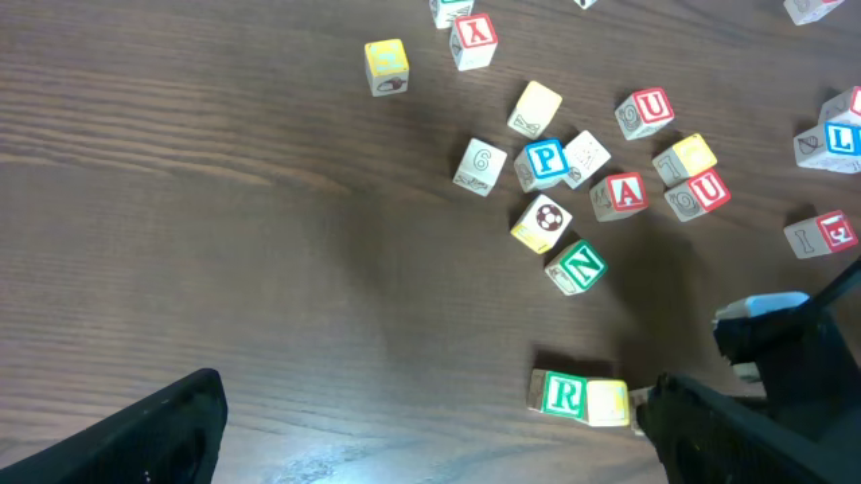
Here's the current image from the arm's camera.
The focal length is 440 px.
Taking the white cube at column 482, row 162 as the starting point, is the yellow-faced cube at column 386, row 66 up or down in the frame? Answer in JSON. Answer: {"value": "up"}
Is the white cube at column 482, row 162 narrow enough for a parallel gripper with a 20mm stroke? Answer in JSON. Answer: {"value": false}
